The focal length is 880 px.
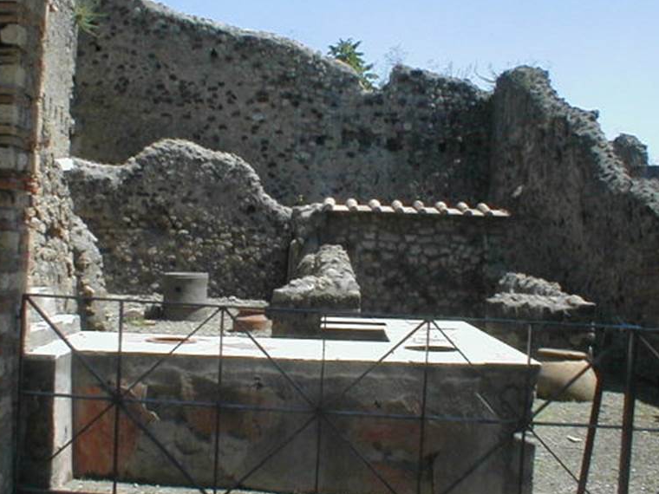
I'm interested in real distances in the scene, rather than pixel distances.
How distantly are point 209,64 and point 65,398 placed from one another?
14.1 metres

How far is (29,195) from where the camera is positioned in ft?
15.5

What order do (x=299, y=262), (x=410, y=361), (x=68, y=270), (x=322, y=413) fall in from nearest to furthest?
(x=322, y=413) → (x=410, y=361) → (x=68, y=270) → (x=299, y=262)

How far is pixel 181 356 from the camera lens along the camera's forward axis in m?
5.42

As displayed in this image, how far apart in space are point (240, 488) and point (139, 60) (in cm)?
1418

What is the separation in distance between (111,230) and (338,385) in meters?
9.59

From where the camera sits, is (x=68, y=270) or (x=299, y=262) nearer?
(x=68, y=270)

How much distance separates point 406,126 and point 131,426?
45.3 feet

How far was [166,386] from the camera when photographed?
17.8 feet

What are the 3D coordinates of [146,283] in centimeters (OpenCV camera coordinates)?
(-299, 60, 1430)

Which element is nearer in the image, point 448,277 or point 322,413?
point 322,413

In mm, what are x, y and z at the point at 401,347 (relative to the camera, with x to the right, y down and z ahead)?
(485, 686, 5993)

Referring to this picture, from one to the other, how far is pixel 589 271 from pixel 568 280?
71 centimetres

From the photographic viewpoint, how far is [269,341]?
615 cm

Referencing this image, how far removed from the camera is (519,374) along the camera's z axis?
5524mm

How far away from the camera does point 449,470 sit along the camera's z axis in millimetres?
5404

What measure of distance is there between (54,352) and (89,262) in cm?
554

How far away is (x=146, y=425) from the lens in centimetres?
542

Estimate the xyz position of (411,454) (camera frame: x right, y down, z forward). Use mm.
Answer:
(501, 1273, 5410)

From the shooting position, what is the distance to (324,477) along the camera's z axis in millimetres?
5416

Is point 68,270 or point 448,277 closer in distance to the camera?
point 68,270

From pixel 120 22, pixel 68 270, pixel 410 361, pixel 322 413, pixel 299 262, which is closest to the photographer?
pixel 322 413

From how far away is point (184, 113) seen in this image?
1829 cm
